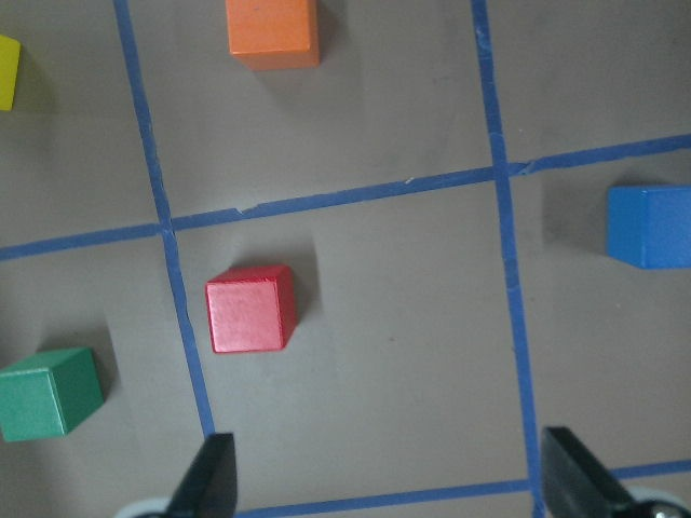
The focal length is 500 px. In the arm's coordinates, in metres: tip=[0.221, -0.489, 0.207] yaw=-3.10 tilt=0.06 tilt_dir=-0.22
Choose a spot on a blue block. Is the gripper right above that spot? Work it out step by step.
Blue block: at (649, 227)
Where the gripper would land: (382, 309)
Gap right in the image ≈ 0.163 m
Gap up in the image ≈ 0.059 m
Image right, in the arm's axes = (cos(yaw), sin(yaw)) = (cos(-3.10), sin(-3.10)) = (-0.999, -0.042)
Image up, in the arm's axes = (-sin(yaw), cos(yaw)) = (0.042, -0.999)
Move = gap right · image right + gap up · image up = 0.163 · (-0.999, -0.042) + 0.059 · (0.042, -0.999) = (-0.160, -0.066) m
New position = tip + move = (0.221, -0.489) + (-0.160, -0.066) = (0.061, -0.555) m
Distance to move = √((-0.160)² + (-0.066)²) = 0.173 m
Lined up (within 0.02 m)? 0.173 ≥ 0.02, so no
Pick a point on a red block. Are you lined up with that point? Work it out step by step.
Red block: at (251, 301)
Where the gripper would land: (382, 309)
Gap right in the image ≈ -0.085 m
Gap up in the image ≈ 0.016 m
Image right, in the arm's axes = (cos(yaw), sin(yaw)) = (cos(-3.10), sin(-3.10)) = (-0.999, -0.042)
Image up, in the arm's axes = (-sin(yaw), cos(yaw)) = (0.042, -0.999)
Move = gap right · image right + gap up · image up = -0.085 · (-0.999, -0.042) + 0.016 · (0.042, -0.999) = (0.086, -0.012) m
New position = tip + move = (0.221, -0.489) + (0.086, -0.012) = (0.307, -0.501) m
Distance to move = √(0.086² + (-0.012)²) = 0.087 m
Lined up (within 0.02 m)? 0.087 ≥ 0.02, so no
